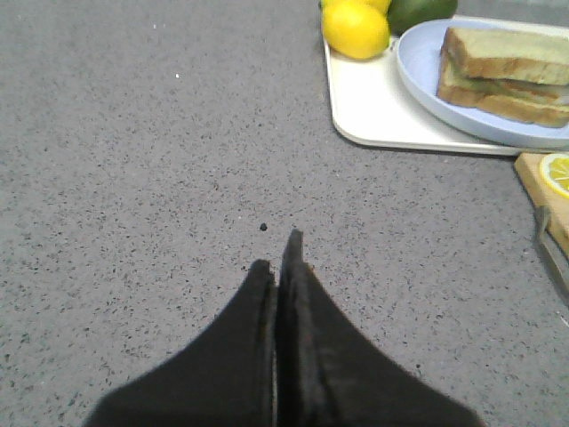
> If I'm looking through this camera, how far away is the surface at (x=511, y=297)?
12.2 inches
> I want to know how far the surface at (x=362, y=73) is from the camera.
19.4 inches
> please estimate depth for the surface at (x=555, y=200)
14.1 inches
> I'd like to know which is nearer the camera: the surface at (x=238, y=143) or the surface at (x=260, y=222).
The surface at (x=260, y=222)
